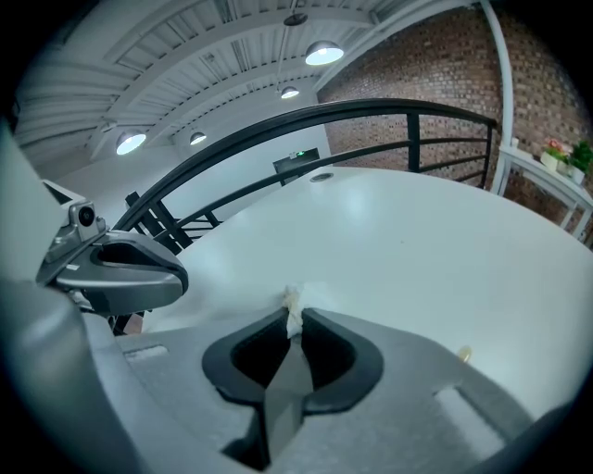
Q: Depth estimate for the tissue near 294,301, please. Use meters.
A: 0.104 m
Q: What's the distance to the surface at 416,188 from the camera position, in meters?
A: 0.198 m
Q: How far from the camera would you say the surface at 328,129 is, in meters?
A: 4.347 m
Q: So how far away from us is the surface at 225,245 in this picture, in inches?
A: 9.6 in
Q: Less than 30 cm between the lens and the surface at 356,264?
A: yes
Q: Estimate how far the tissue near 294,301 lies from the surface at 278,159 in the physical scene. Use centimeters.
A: 586.6 cm
